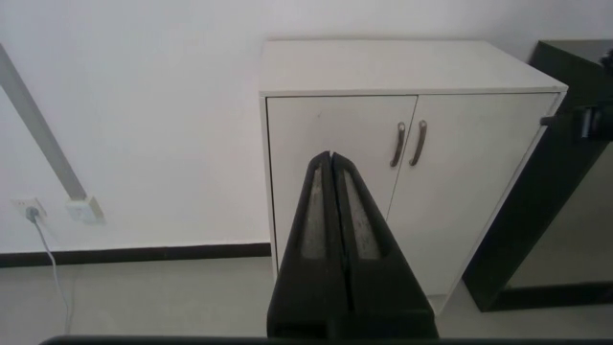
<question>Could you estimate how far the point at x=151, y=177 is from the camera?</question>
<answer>85.9 cm</answer>
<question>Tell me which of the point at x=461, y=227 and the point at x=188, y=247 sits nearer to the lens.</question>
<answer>the point at x=461, y=227</answer>
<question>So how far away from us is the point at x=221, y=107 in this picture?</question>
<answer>75.0 cm</answer>
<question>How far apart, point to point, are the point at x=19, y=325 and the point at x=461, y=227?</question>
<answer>125.5 cm</answer>
